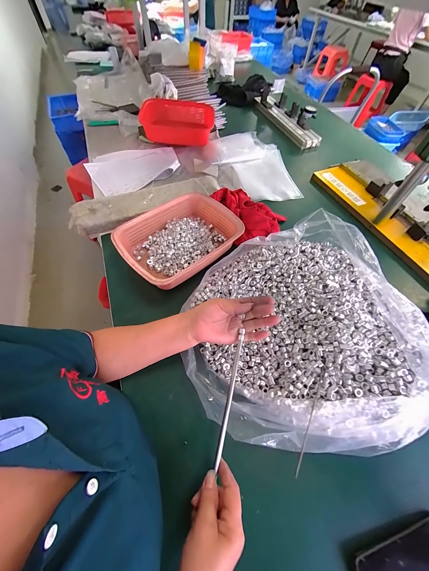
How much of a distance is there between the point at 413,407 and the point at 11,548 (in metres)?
0.49

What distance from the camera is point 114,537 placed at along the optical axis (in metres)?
0.18

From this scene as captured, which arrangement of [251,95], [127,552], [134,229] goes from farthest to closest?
[251,95], [134,229], [127,552]

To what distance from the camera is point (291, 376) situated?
0.39 m

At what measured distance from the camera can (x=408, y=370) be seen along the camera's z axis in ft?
1.25

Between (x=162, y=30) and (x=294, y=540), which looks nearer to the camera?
(x=294, y=540)

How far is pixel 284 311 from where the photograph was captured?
46.3 centimetres

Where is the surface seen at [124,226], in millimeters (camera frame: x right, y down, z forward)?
(-222, -145, 515)

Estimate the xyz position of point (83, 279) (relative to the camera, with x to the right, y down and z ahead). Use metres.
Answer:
(-0.889, -0.039, 1.407)

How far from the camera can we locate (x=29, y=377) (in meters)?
0.20

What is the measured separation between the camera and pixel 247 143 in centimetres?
86.6

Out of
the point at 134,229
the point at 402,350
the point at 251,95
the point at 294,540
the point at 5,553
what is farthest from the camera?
the point at 251,95

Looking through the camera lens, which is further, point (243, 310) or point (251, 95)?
point (251, 95)

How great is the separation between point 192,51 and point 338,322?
4.227 ft

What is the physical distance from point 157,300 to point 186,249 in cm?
14.7

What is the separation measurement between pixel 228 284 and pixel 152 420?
307 millimetres

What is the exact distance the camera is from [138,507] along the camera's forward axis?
22.1 cm

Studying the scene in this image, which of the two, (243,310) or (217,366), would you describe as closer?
(243,310)

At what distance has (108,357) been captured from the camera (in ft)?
1.17

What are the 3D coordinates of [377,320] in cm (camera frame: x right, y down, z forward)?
(33.8, 7.4, 44.8)

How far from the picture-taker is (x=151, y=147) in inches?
34.32

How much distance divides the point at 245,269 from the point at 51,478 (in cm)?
43.7

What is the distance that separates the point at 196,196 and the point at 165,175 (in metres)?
0.24
